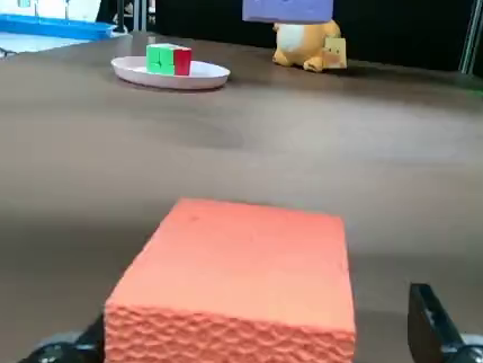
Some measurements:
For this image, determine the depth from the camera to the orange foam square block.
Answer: Roughly 0.103 m
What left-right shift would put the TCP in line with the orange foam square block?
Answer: Left: 0.009 m
